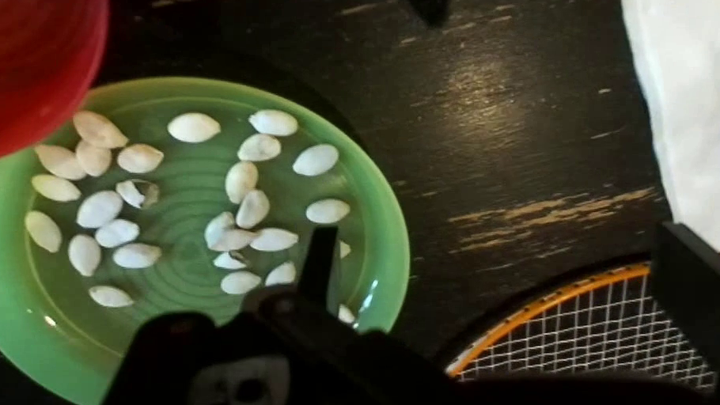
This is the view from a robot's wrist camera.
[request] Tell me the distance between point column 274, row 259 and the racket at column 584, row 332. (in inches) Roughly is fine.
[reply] Approximately 7 inches.
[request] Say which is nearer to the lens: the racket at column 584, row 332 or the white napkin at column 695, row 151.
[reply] The white napkin.
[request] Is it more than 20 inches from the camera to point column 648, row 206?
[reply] Nope.
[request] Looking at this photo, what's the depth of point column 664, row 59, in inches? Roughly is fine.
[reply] Approximately 10 inches.
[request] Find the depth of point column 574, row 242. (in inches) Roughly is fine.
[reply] Approximately 12 inches.
